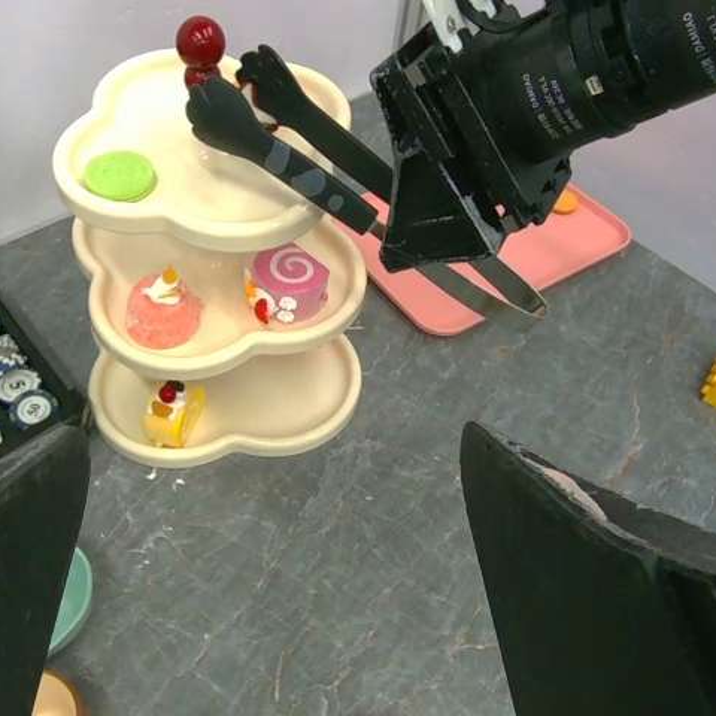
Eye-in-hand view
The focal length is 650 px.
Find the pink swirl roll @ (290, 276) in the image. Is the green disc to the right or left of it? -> Left
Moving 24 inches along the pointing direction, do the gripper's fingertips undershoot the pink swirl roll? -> No
